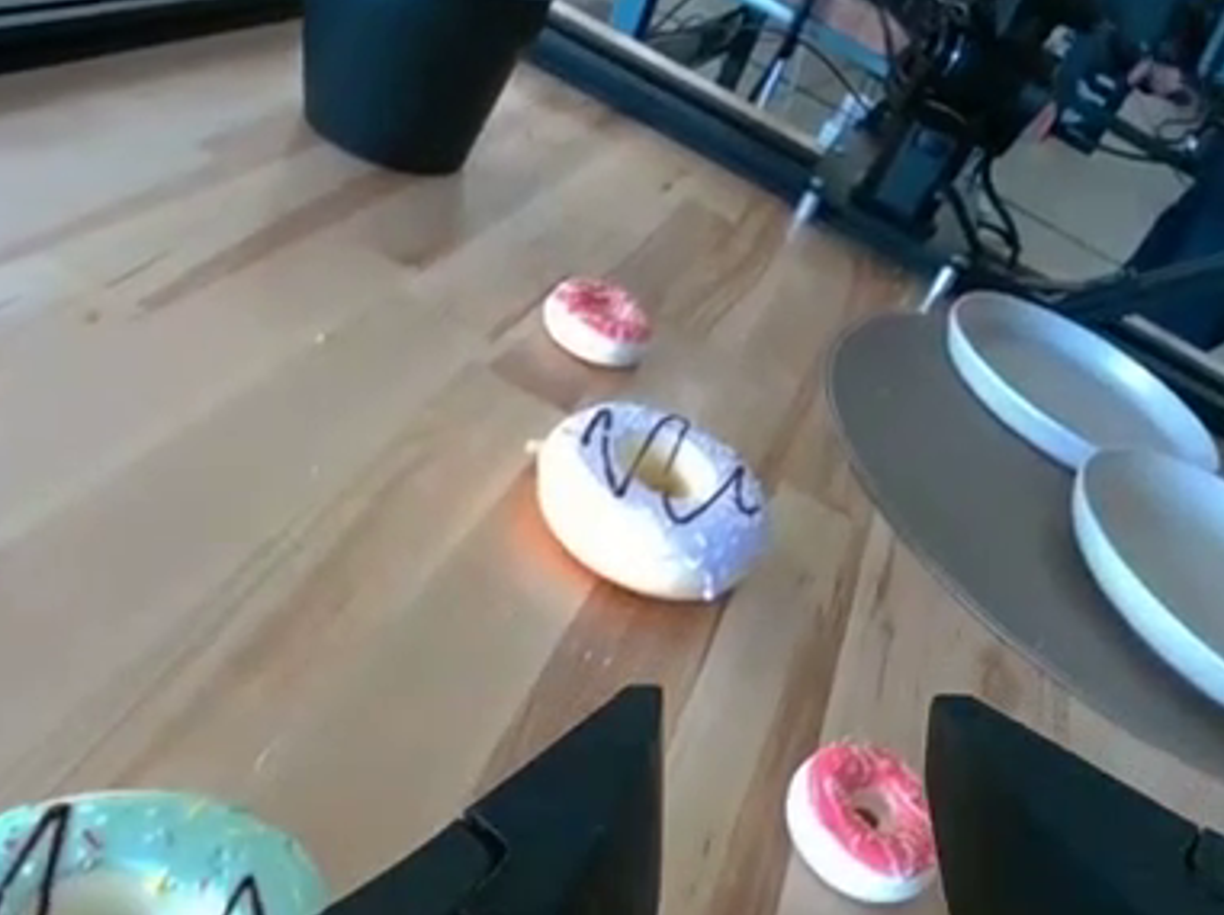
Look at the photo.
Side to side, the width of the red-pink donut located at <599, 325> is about 4.6 centimeters.
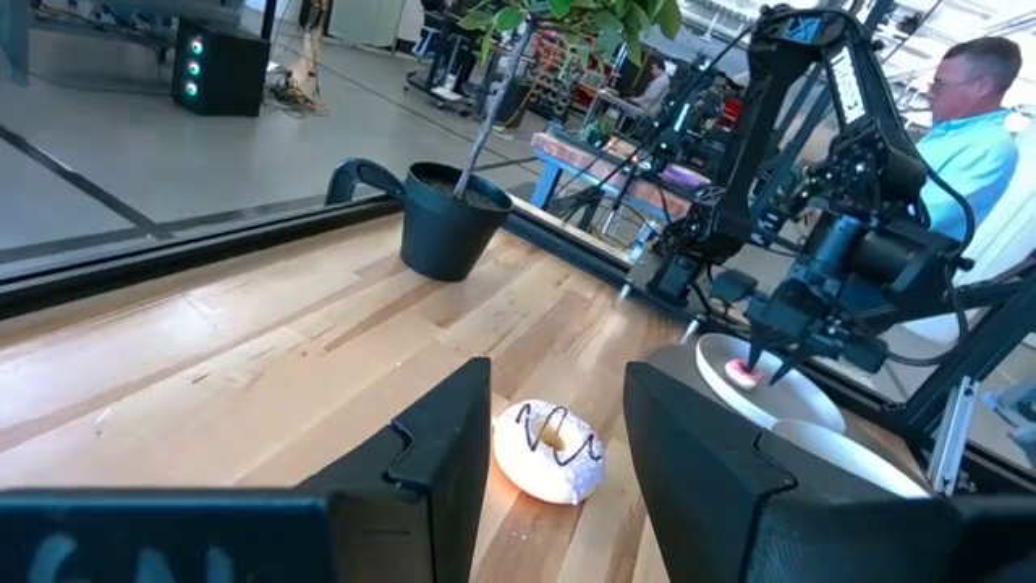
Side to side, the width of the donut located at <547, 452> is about 8.6 centimeters.
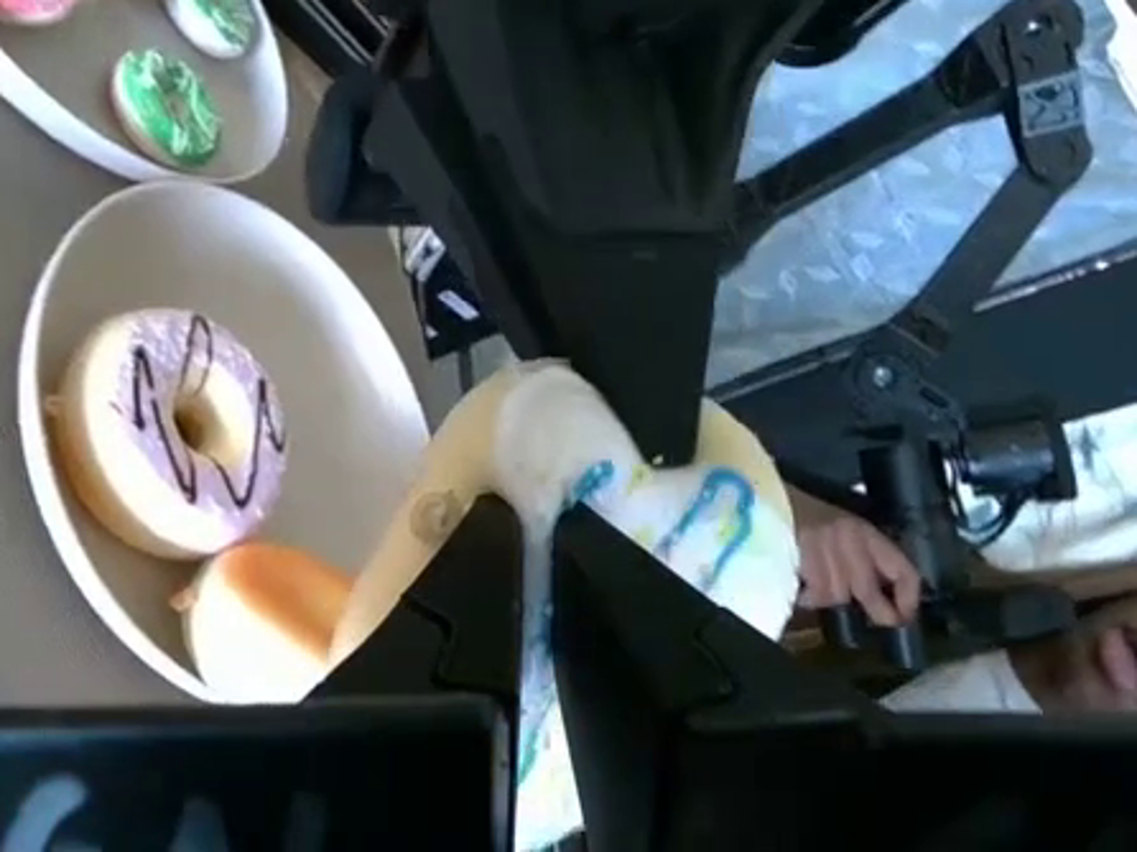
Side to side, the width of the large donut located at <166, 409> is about 7.7 centimeters.
